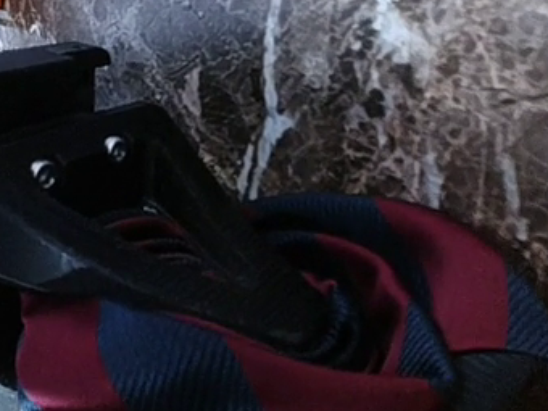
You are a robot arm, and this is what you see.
**Question:** Which is more close to camera, point (142, 208) or point (402, 190)?
**Answer:** point (402, 190)

**Question:** i need the depth for point (53, 297)
Give it in cm.
**Answer:** 9.7

**Question:** Say the depth of point (112, 160). Give it in cm.
**Answer:** 12.5

**Question:** What depth does the camera see point (145, 220) at? Give it in cm.
**Answer:** 11.7

**Question:** How distant is point (145, 220) from point (142, 208)? Give it in cm.
**Answer:** 1.3

**Question:** Given 16 cm, is point (537, 397) nearer the camera than that?
**Answer:** Yes

**Question:** Can you measure point (402, 190) to point (53, 297)? Give it in cm.
**Answer:** 6.9

